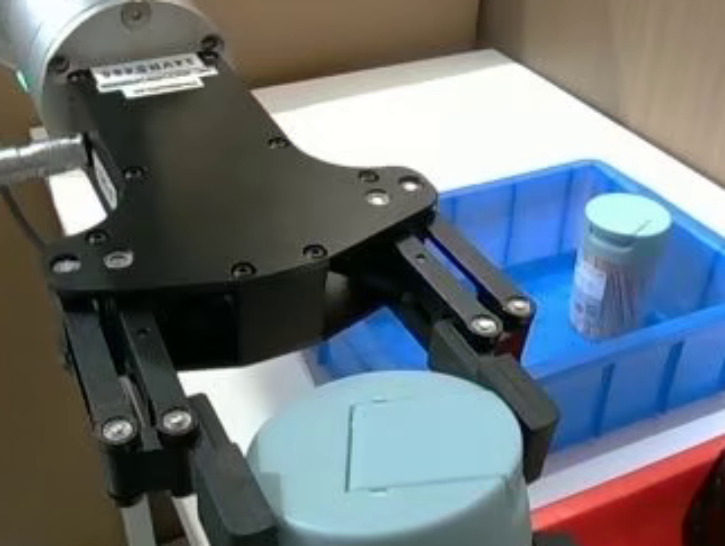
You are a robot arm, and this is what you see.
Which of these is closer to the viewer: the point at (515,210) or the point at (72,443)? point at (515,210)
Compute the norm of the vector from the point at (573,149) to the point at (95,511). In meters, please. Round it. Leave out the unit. 0.69
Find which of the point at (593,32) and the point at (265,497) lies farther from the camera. point at (593,32)
